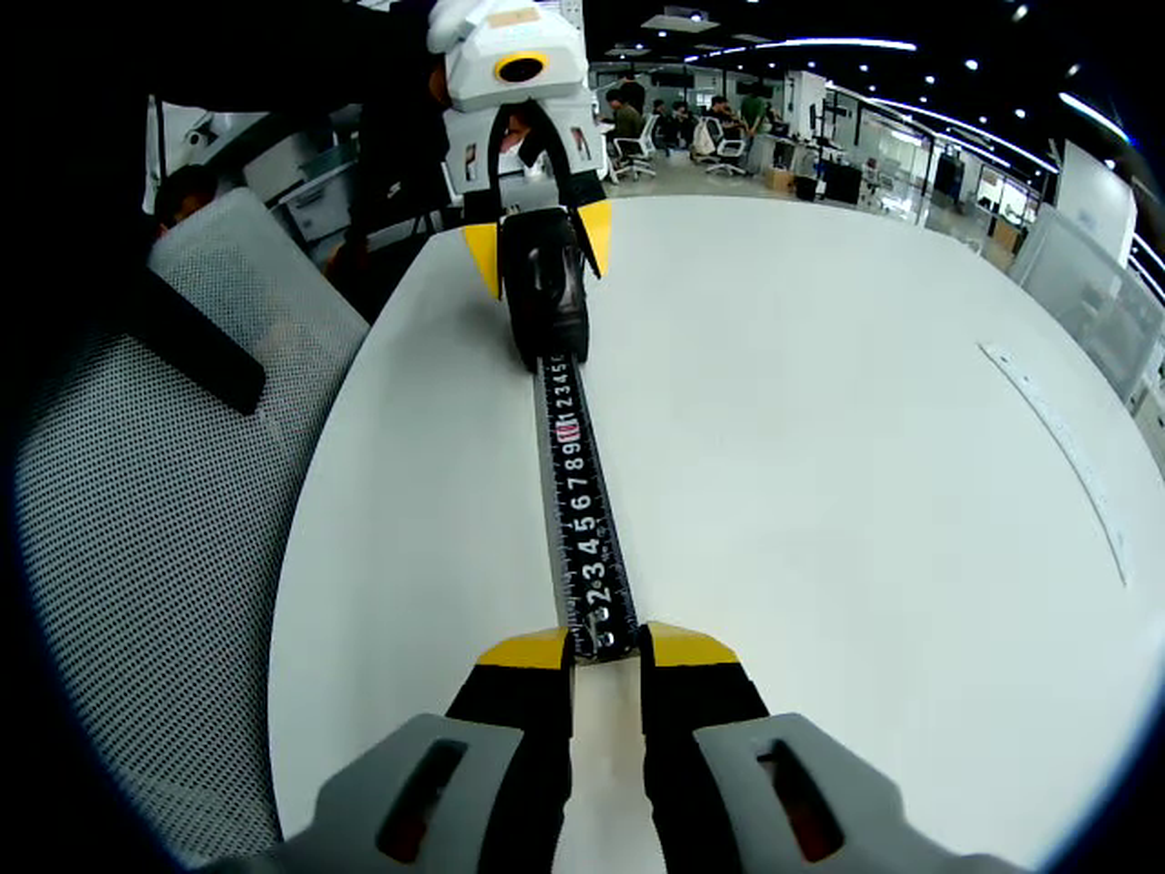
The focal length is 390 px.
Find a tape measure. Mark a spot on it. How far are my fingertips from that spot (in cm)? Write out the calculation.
Where the fingertips would meet: pixel (608, 624), depth ~ 12.5 cm
Tape measure: pixel (585, 541), depth ~ 14.0 cm
Ahead = object depth - fingertip depth = 14.0 - 12.5 = 1.5 cm
Right of the fingertips ~ -0.9 cm
Down from the fingertips ~ -2.7 cm
Straight-line distance = sqrt(ahead**2 + right**2 + down**2) = sqrt(1.5**2 + (-0.9)**2 + (-2.7)**2) = 3.2 cm
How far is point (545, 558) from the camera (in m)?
0.15
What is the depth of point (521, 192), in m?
0.87
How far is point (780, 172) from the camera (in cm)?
310.6
